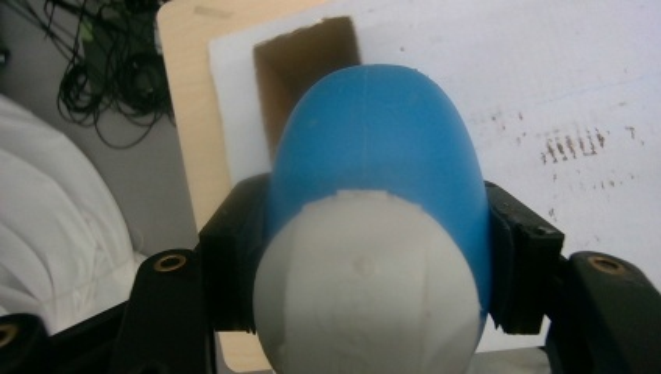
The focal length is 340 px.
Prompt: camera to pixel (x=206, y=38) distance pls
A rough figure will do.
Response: 523 mm

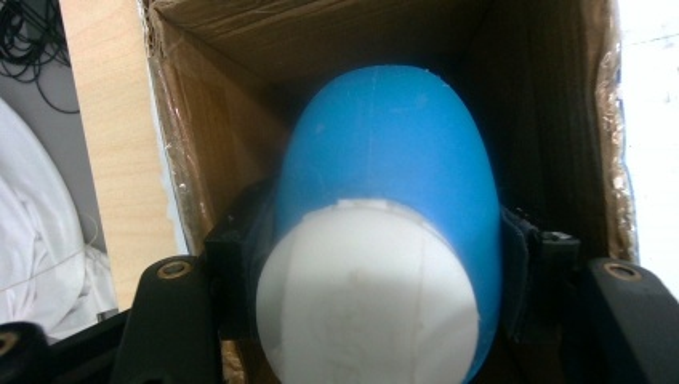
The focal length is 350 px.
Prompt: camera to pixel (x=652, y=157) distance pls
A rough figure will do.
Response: 210 mm

